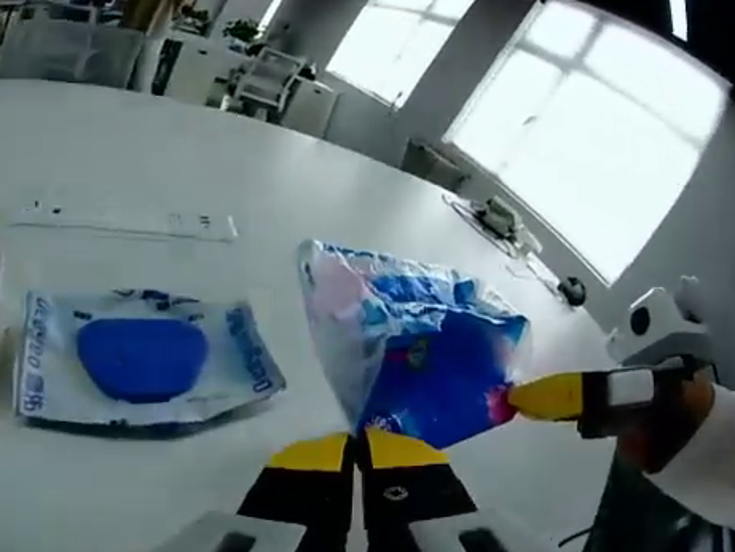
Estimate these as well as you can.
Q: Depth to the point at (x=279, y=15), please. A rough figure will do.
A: 4527 mm.
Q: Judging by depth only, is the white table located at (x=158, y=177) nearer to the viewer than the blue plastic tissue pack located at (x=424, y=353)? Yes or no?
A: No.
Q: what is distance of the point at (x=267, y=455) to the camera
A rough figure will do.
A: 217 mm.
